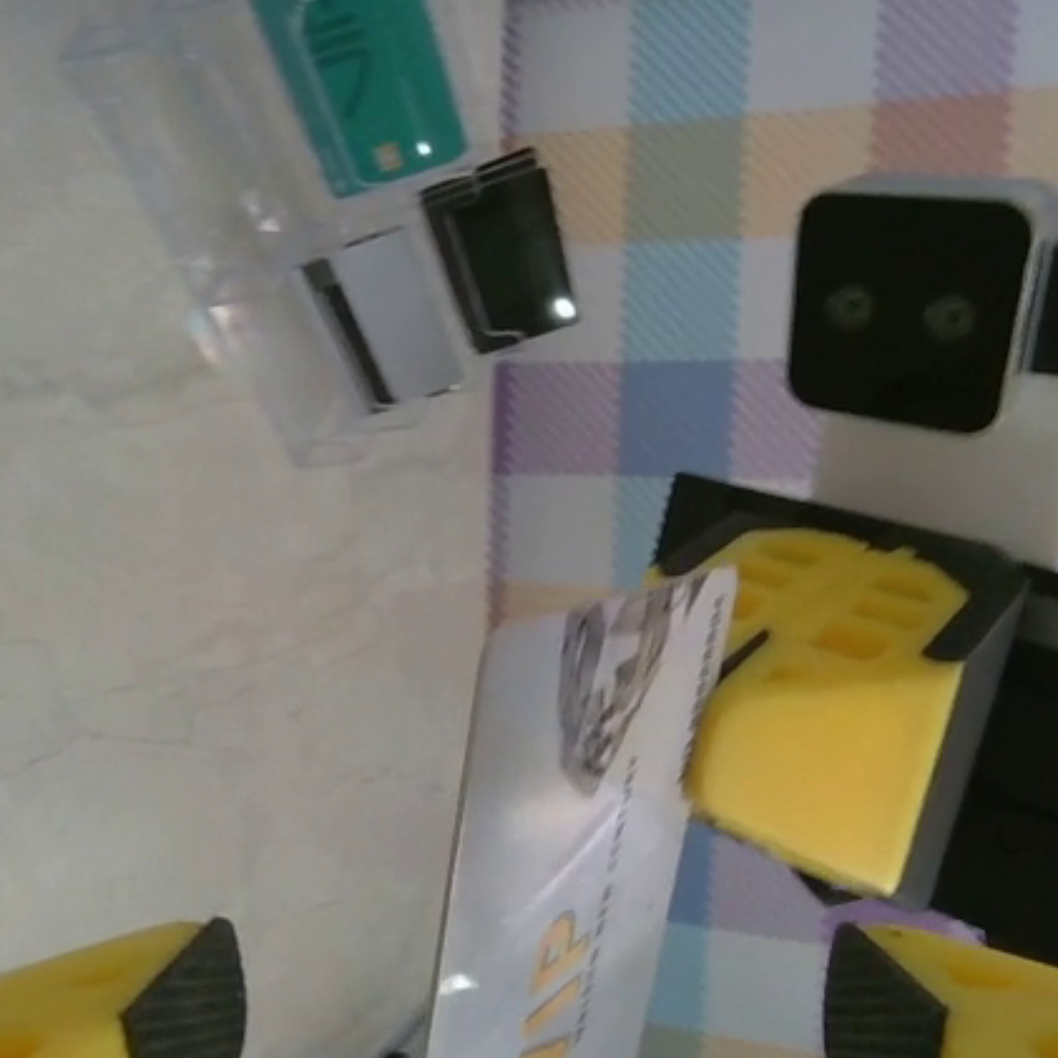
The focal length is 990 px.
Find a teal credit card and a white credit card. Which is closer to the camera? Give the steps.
Teal credit card: pixel (358, 56), depth ≈ 36.3 cm
White credit card: pixel (594, 692), depth ≈ 10.0 cm
Depths: 10.0 < 36.3
Closer: white credit card
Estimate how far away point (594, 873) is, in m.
0.113
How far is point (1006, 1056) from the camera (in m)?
0.065
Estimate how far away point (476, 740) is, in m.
0.087
